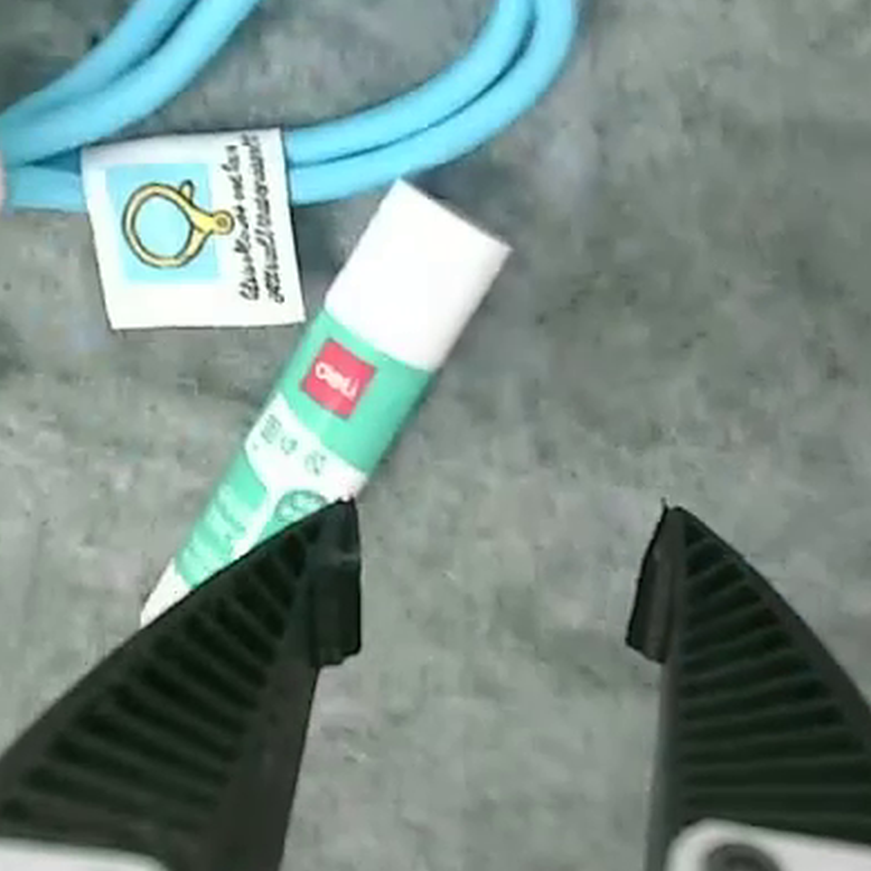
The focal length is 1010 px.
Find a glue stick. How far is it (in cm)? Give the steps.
Location: (321, 442)
Opposite edges: (268, 398), (377, 465)
Apparent span = √((377 − 268)² + (465 − 398)²) = 128 px
True span ≈ 2.1 cm
Depth = focal length × true span ÷ apparent span = 1010 × 2.1 ÷ 128 = 16.6 cm
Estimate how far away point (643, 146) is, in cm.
16.4
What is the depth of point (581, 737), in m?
0.184
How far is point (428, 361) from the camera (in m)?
0.158
